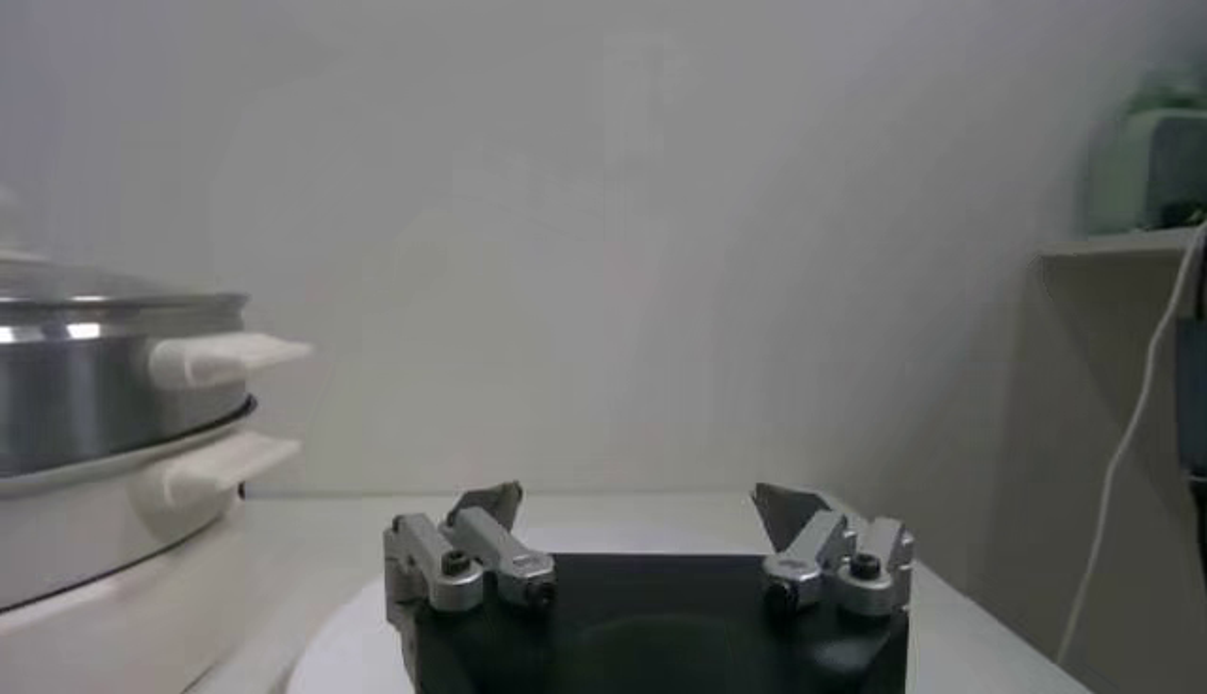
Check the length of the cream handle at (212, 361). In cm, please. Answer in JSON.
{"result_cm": 8.2}
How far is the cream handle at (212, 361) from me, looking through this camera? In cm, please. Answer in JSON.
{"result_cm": 30.6}
